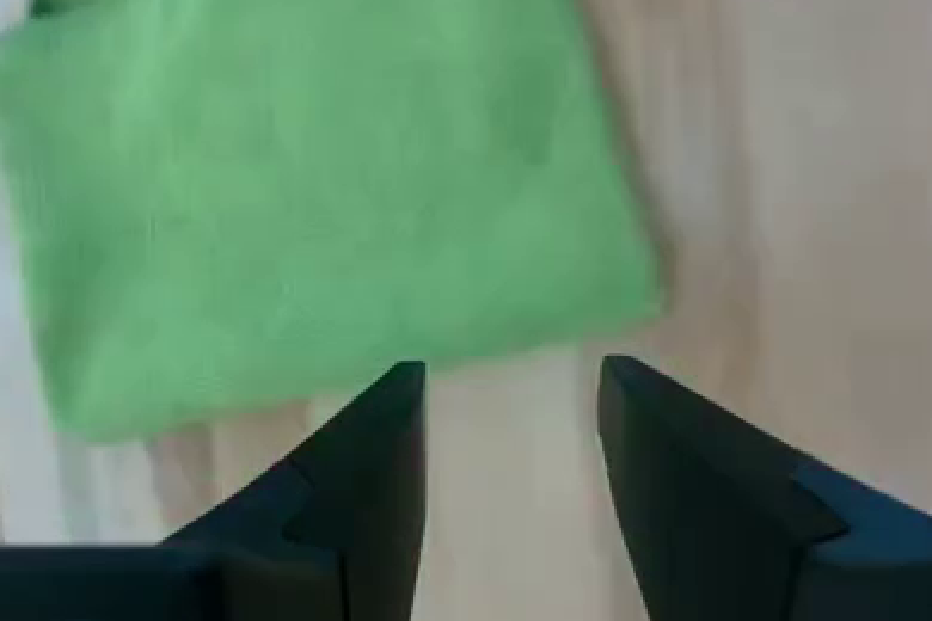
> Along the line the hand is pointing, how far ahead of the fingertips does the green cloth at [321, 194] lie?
About 13.7 centimeters along the axis.
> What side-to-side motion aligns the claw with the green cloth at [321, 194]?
Just about 4.7 centimeters to the left.
